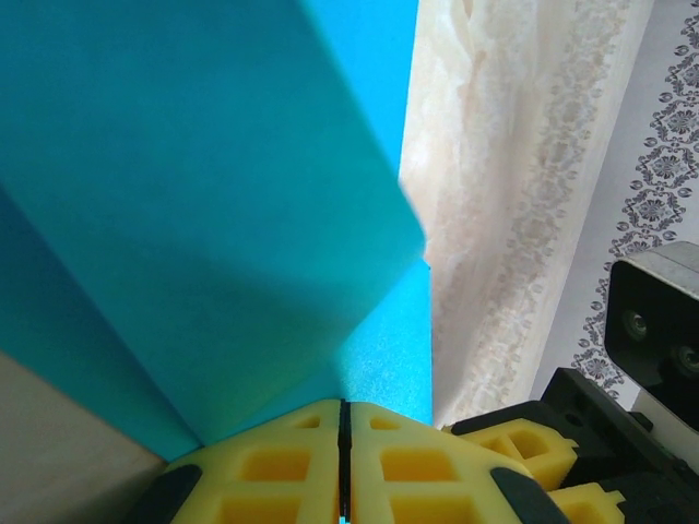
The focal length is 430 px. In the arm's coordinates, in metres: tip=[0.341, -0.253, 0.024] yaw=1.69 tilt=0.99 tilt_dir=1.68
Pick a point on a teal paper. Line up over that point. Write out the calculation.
Teal paper: pixel (192, 157)
Where the gripper would land: (314, 406)
Error right in the picture ≈ -0.023 m
Error up in the picture ≈ 0.061 m
Picture right, in the arm's axes = (cos(yaw), sin(yaw)) = (cos(1.69), sin(1.69)) = (-0.119, 0.993)
Picture up, in the arm's axes = (-sin(yaw), cos(yaw)) = (-0.993, -0.119)
Move = error right × picture right + error up × picture up = -0.023 × (-0.119, 0.993) + 0.061 × (-0.993, -0.119) = (-0.058, -0.030) m
New position = tip + move = (0.341, -0.253) + (-0.058, -0.030) = (0.283, -0.283) m
Length of the move = √((-0.058)² + (-0.030)²) = 0.065 m
Lined up already (within 0.02 m)? 0.065 ≥ 0.02, so no
